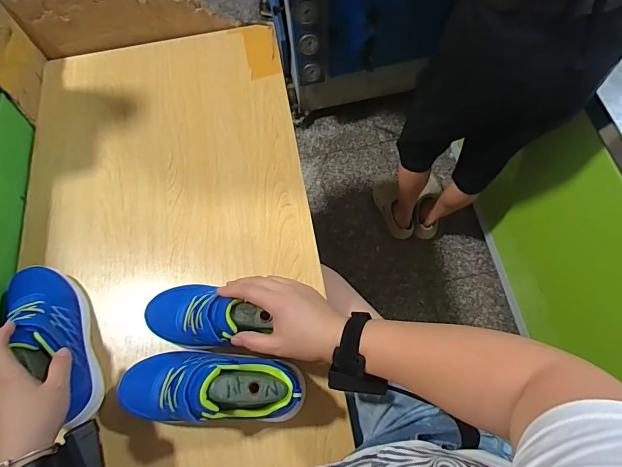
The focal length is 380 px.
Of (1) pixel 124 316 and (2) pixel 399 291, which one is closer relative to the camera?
(1) pixel 124 316

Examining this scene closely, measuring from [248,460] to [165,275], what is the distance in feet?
0.93

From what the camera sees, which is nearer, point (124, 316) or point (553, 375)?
point (553, 375)

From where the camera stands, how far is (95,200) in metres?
0.64

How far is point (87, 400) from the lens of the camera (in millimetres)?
492

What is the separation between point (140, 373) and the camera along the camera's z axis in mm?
487

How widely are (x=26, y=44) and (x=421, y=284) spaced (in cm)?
121.9

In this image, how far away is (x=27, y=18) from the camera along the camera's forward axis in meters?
0.70

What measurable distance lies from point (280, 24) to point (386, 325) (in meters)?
1.24

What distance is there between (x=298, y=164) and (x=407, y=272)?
2.732 feet

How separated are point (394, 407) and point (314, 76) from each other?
43.15 inches

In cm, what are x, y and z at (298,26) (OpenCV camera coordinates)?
(-3.8, -61.1, 113.0)

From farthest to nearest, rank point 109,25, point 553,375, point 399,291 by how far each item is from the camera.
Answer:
point 399,291, point 109,25, point 553,375

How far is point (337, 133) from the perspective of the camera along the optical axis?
1582mm

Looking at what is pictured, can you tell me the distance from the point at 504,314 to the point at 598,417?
43.88 inches

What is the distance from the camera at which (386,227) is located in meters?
1.40

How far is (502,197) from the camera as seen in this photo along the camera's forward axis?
3.791 feet

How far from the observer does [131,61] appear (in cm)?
74.2

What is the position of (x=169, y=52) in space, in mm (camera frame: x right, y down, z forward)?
(-279, -356, 753)

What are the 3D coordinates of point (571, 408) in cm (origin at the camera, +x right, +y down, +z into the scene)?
(17.7, 11.9, 26.0)

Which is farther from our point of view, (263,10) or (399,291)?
(263,10)

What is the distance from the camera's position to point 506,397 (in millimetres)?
331

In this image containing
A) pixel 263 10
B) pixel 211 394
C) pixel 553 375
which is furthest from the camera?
pixel 263 10
